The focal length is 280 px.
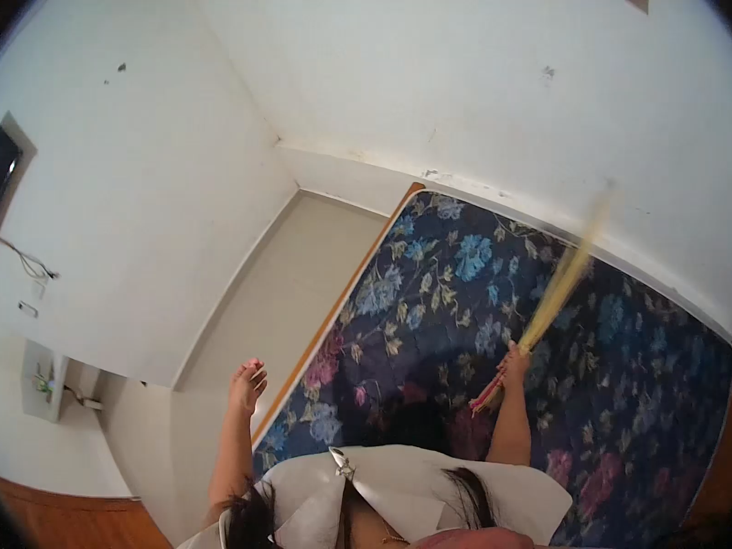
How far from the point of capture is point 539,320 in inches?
23.96

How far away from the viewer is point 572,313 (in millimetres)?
780

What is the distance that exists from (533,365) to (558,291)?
0.300 meters

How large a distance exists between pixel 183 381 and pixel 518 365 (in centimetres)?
219.9

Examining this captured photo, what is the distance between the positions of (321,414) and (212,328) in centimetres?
142.6

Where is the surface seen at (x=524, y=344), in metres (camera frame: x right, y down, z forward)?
(0.393, 0.176, 0.604)

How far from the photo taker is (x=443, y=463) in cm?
26.7

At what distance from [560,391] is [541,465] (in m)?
0.260

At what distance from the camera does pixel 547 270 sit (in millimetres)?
850

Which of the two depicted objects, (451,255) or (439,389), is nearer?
(439,389)

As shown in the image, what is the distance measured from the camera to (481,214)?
40.69 inches

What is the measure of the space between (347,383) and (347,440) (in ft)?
0.656

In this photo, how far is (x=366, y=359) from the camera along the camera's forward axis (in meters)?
0.920

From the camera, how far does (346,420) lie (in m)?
0.853

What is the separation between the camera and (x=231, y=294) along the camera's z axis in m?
1.931

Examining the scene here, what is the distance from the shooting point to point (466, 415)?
77.2cm

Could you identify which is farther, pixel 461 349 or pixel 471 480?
pixel 461 349

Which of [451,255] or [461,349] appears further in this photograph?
[451,255]

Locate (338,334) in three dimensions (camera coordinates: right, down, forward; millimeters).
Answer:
(-98, 211, 973)

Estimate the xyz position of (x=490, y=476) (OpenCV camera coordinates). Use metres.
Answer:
(0.132, 0.217, 0.222)

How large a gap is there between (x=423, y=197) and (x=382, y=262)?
13.26 inches
